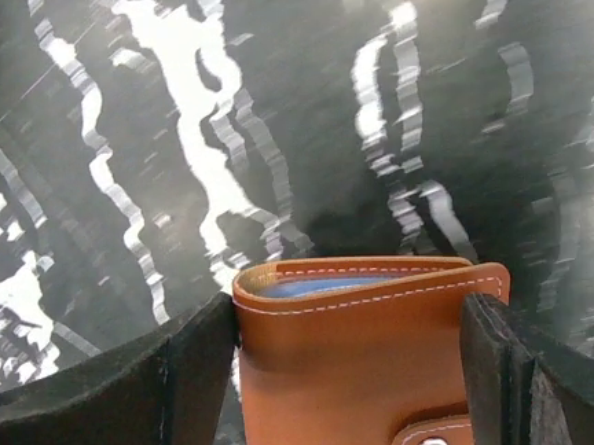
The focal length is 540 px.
Right now, the orange-brown cover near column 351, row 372 is 19 mm from the gripper tips.
